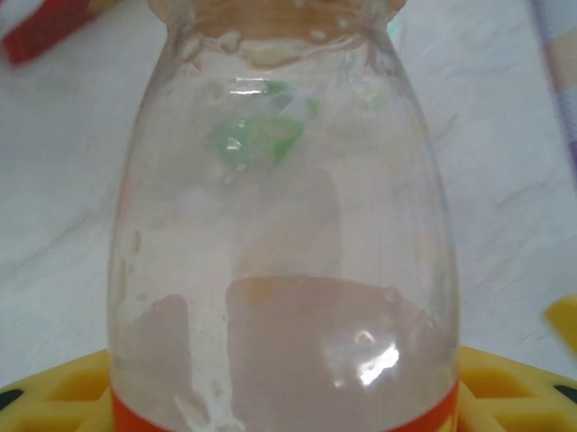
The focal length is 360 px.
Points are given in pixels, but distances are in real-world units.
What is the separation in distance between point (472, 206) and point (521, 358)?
7.32 inches

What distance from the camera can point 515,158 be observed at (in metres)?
0.466

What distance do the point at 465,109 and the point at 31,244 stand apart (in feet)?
1.526

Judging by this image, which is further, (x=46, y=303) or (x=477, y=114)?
(x=477, y=114)

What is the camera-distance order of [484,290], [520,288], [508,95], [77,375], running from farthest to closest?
[508,95], [520,288], [484,290], [77,375]

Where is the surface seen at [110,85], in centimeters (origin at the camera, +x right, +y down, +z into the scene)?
(-12.5, -9.6, 25.5)

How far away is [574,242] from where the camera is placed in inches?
19.64

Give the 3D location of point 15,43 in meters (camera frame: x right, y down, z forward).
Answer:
(-0.151, -0.098, 0.198)

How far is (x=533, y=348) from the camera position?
16.53 inches

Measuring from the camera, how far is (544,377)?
65mm

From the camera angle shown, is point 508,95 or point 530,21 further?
point 530,21

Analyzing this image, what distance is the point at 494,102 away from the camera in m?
0.465

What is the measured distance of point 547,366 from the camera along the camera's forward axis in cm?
42.7

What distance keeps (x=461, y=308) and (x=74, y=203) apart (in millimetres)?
375

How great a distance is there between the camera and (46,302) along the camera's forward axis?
0.217 m

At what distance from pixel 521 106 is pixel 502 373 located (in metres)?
0.550

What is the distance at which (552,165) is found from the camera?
50.4 cm
